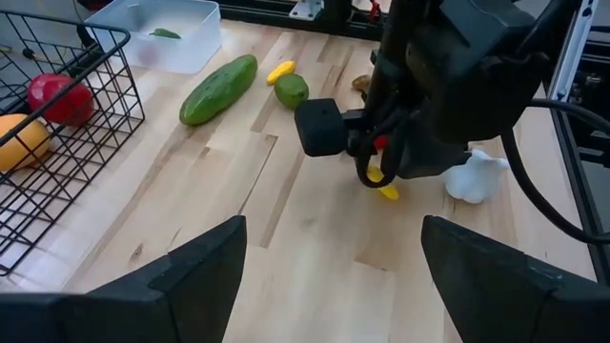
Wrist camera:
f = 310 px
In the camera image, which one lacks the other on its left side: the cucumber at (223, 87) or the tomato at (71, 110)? the tomato
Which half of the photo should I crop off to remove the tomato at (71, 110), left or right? left
